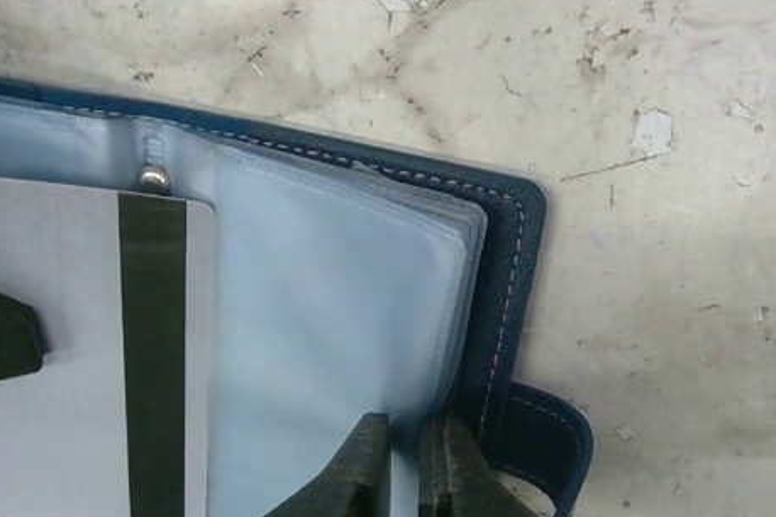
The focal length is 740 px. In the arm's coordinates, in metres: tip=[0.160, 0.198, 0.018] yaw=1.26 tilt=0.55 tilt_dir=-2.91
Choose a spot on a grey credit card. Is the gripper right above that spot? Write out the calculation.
Grey credit card: pixel (53, 350)
Where the gripper would land: (426, 408)
Offset right in the image ≈ -0.077 m
Offset up in the image ≈ 0.013 m
Image right, in the arm's axes = (cos(yaw), sin(yaw)) = (cos(1.26), sin(1.26)) = (0.306, 0.952)
Image up, in the arm's axes = (-sin(yaw), cos(yaw)) = (-0.952, 0.306)
Move = offset right × image right + offset up × image up = -0.077 × (0.306, 0.952) + 0.013 × (-0.952, 0.306) = (-0.036, -0.069) m
Target = tip + move = (0.160, 0.198) + (-0.036, -0.069) = (0.124, 0.129) m
Distance to move = √((-0.036)² + (-0.069)²) = 0.078 m
Lined up (within 0.02 m)? 0.078 ≥ 0.02, so no
